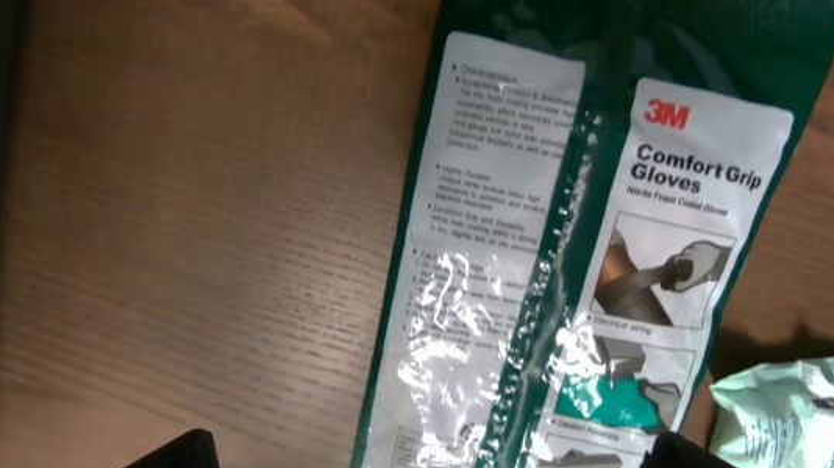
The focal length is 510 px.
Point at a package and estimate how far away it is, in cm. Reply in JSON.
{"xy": [616, 108], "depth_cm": 17.7}
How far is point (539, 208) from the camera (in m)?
0.19
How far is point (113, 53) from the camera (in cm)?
19.3
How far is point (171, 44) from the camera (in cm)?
19.1
